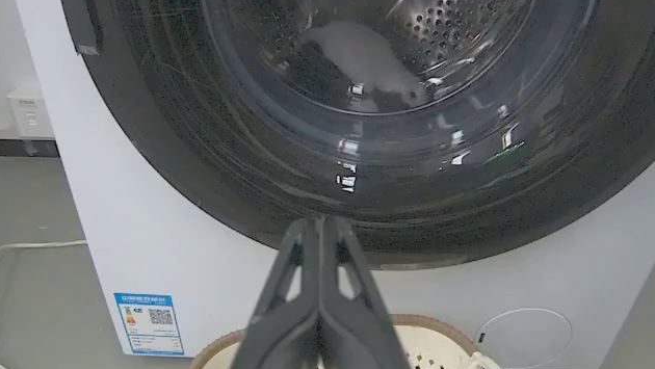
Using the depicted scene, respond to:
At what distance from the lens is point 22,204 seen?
0.99 metres

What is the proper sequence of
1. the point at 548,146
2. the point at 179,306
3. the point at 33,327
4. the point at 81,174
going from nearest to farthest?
1. the point at 548,146
2. the point at 81,174
3. the point at 179,306
4. the point at 33,327

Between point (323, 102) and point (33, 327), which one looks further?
point (33, 327)

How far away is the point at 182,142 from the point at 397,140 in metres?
0.20

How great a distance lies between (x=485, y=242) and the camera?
0.46 meters

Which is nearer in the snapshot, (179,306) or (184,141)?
(184,141)

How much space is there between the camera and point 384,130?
19.33 inches

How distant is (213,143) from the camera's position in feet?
1.45

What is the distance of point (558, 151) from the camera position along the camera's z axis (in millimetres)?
414

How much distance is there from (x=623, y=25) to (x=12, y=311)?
2.784ft

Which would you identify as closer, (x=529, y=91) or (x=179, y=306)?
(x=529, y=91)

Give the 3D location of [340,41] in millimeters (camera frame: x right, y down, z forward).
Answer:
(12, -129, 463)

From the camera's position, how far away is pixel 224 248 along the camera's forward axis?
21.28 inches

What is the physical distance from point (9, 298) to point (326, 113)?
0.62m

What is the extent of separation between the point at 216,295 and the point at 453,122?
0.33 metres

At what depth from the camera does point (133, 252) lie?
0.55m

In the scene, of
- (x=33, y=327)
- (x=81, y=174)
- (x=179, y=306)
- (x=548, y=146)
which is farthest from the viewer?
(x=33, y=327)

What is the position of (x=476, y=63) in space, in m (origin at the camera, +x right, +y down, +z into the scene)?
(0.135, -0.109, 0.464)

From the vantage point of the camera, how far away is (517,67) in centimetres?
45.2

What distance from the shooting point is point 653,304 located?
0.77m

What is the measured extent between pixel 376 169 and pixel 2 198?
88.3 centimetres

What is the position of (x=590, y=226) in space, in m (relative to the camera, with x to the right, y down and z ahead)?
(0.263, 0.042, 0.504)

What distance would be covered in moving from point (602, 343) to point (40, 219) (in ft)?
3.11
